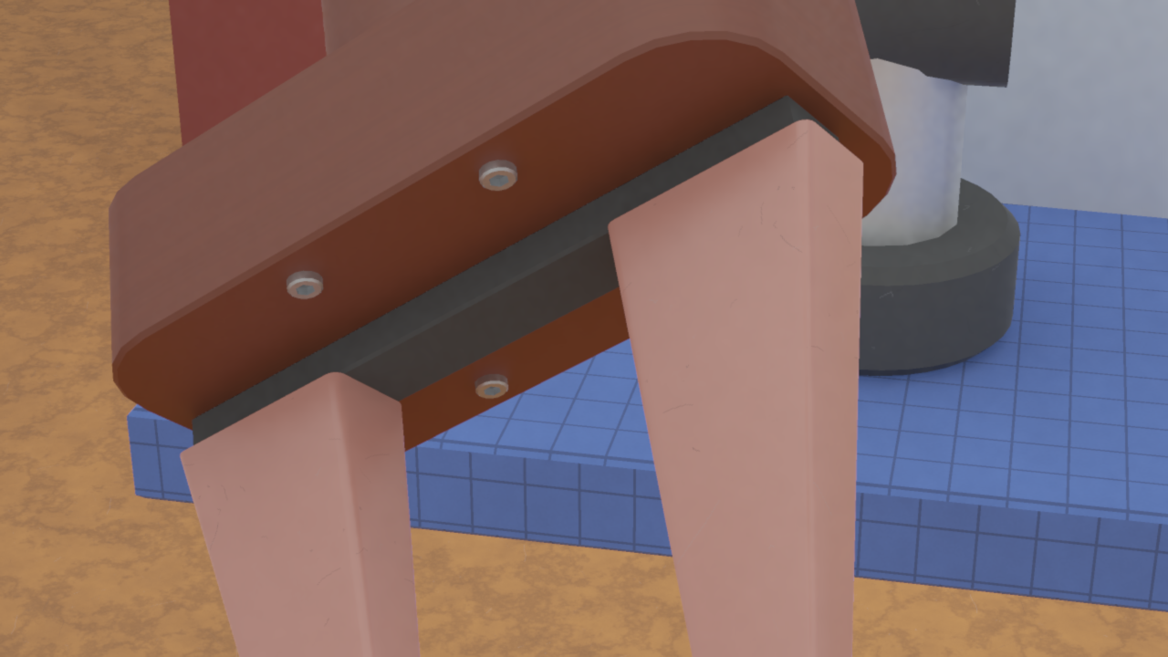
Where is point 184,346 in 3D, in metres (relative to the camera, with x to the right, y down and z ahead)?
(-0.056, 0.003, 0.304)

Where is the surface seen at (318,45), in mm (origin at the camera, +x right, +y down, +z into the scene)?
(-344, -366, 2773)

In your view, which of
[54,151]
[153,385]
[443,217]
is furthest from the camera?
[54,151]

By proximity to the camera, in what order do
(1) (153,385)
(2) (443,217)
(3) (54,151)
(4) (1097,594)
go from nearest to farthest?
(2) (443,217), (1) (153,385), (4) (1097,594), (3) (54,151)

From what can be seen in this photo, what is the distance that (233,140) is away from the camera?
30.4 cm

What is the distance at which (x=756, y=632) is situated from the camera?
247mm

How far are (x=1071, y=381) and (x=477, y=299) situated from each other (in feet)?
1.200

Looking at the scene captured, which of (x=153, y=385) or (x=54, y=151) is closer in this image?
(x=153, y=385)

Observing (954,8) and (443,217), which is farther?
(954,8)

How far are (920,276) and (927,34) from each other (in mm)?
70

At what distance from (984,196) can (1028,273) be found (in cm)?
4.5

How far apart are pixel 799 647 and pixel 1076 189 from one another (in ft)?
1.698

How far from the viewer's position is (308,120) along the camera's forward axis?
295mm

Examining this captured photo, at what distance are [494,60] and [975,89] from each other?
475mm

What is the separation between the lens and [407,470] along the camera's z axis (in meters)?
0.599

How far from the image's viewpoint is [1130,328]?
65.4 cm

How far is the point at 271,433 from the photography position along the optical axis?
1.005ft

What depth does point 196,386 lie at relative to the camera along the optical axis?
313 millimetres

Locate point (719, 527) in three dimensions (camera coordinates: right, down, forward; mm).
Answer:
(16, 24, 255)

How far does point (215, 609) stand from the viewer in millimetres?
2091

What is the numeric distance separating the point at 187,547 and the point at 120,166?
3.520ft

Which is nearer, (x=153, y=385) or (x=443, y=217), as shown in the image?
(x=443, y=217)

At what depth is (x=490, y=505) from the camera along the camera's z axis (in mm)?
598
